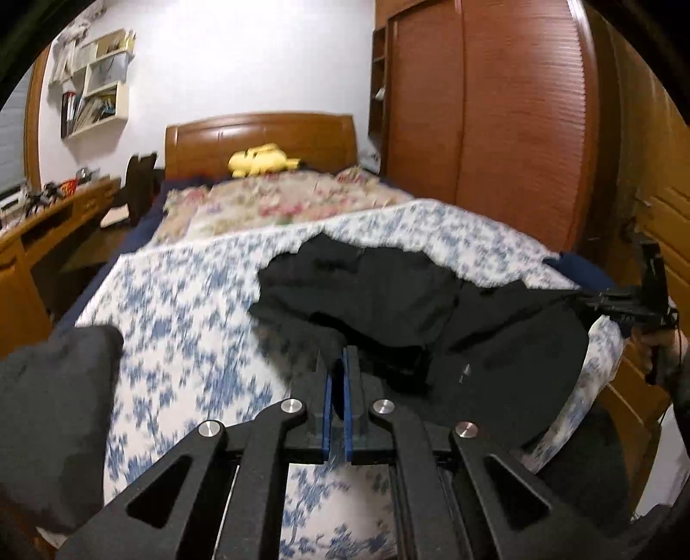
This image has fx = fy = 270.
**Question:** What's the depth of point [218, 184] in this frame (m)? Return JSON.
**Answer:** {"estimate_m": 1.41}

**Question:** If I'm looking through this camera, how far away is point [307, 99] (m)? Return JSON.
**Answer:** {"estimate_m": 1.61}

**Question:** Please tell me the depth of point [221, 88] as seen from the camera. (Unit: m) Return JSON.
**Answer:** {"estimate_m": 1.33}

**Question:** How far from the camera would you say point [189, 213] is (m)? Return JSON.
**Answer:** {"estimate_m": 1.03}

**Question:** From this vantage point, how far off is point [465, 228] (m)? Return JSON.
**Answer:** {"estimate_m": 0.80}

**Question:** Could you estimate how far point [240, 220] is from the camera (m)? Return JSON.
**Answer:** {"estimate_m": 0.92}

